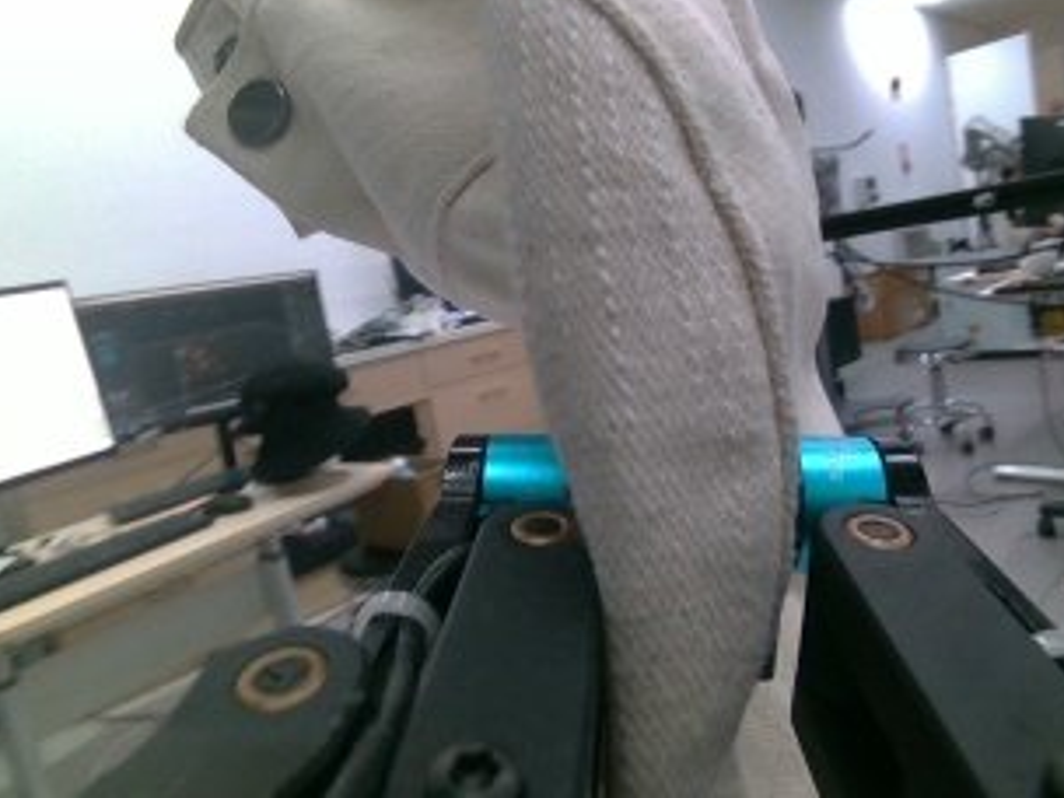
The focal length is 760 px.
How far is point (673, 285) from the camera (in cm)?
6.9
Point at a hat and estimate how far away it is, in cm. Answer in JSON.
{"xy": [295, 414], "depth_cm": 160.2}
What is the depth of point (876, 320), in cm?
491.6
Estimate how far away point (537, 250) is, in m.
0.069
